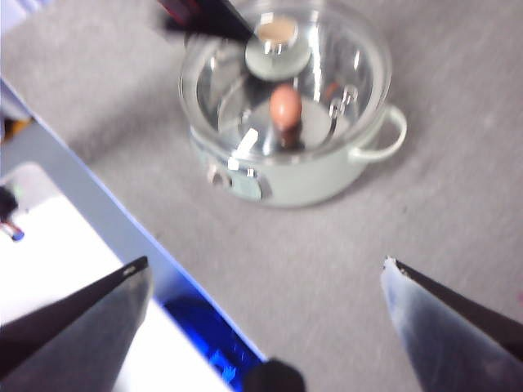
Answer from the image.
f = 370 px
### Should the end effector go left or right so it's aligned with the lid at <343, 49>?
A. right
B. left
A

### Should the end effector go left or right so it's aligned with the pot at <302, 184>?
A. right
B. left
A

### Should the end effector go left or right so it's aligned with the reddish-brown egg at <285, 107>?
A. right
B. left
A

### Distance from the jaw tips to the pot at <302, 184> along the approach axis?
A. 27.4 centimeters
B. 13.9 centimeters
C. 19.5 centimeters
A

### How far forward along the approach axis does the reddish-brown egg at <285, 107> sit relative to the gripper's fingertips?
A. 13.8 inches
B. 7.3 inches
A

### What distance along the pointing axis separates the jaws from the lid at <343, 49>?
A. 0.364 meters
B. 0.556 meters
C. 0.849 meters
A

